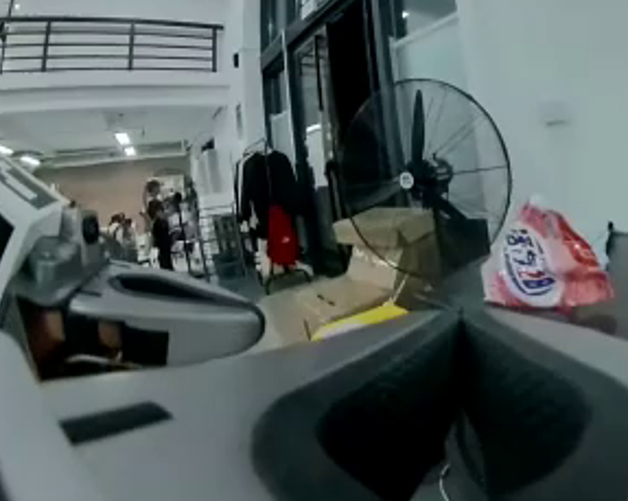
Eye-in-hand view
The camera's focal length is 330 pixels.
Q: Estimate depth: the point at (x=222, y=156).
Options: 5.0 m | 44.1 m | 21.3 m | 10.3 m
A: 5.0 m
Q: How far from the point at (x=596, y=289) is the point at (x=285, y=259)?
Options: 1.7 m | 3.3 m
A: 3.3 m
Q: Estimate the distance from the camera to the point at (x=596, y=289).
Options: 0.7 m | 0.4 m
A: 0.4 m
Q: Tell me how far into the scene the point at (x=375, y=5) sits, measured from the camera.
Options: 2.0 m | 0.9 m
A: 2.0 m
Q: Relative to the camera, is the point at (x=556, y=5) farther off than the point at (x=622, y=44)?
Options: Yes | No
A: Yes
